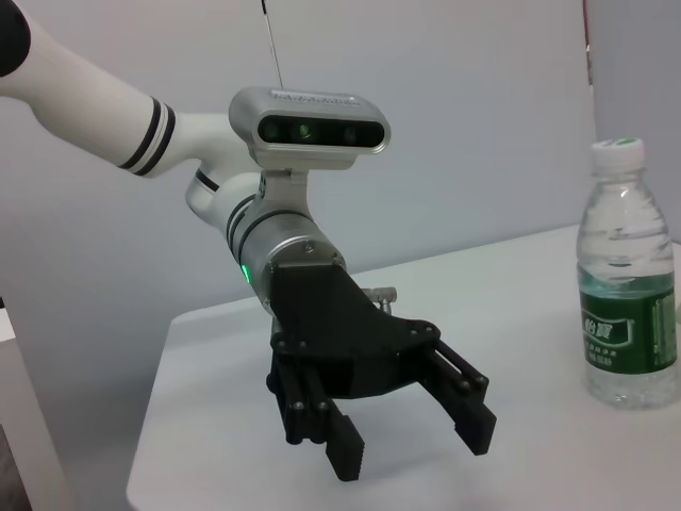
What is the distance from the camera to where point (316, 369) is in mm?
323

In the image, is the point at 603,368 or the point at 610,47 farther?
the point at 610,47

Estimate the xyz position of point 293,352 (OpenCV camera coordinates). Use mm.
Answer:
(-27, 48, 322)

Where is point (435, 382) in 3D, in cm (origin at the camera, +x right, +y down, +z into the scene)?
(4.7, 6.7, 34.4)

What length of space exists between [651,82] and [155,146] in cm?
55.5

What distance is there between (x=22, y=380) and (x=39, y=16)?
450 millimetres

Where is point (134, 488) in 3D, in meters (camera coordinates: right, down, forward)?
(-0.148, 0.160, 0.451)

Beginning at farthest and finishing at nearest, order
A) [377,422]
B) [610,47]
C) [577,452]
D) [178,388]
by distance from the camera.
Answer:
[610,47], [178,388], [377,422], [577,452]

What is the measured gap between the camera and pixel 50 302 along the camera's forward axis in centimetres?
82.0

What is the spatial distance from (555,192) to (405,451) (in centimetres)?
55.7

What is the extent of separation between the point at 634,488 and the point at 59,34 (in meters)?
0.725

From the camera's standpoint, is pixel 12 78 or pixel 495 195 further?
pixel 495 195

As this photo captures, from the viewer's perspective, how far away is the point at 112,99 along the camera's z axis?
1.523 ft

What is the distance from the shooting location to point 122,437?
2.888 feet

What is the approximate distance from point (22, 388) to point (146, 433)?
409 mm

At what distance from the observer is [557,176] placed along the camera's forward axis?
0.876m

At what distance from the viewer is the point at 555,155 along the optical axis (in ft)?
2.850

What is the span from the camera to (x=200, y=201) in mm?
529

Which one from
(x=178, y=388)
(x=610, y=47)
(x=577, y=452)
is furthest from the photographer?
(x=610, y=47)

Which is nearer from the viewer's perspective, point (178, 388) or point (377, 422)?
point (377, 422)

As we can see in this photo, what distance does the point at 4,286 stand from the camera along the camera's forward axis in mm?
805

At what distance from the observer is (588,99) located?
33.58 inches

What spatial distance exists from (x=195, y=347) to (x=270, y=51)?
1.187 ft
